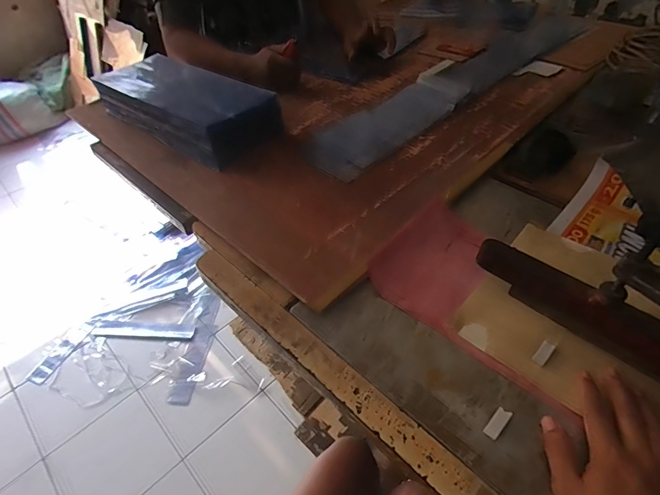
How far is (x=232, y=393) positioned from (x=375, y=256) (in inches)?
40.28

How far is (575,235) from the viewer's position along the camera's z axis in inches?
21.32

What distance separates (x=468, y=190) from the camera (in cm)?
60.1

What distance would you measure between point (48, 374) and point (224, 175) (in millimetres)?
1248

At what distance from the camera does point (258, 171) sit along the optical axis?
25.14 inches

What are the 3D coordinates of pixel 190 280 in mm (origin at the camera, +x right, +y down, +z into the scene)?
(-590, 141, 1649)

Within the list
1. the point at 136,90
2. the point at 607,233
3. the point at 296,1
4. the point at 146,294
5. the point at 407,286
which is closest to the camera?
the point at 407,286

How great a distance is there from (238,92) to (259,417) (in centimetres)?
101.6

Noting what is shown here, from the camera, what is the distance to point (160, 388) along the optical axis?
4.455ft

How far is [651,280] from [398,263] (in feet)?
0.821

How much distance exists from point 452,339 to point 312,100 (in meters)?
0.605

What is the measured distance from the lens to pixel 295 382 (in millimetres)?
1333

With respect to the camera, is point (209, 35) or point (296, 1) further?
point (296, 1)

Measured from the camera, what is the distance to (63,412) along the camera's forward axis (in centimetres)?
130.9

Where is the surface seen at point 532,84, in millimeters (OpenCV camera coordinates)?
(431, -347, 831)

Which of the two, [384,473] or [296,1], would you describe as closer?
[384,473]

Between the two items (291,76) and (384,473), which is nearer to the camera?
(291,76)

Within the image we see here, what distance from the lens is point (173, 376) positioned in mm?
1391

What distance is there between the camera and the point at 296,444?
121.6 centimetres

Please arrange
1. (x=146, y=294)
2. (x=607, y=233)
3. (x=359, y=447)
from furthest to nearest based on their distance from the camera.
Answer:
(x=146, y=294) > (x=359, y=447) > (x=607, y=233)

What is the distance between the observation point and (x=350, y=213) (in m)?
0.556

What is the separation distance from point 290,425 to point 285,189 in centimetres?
93.3

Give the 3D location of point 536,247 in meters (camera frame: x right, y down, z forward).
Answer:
(0.280, 0.000, 0.529)
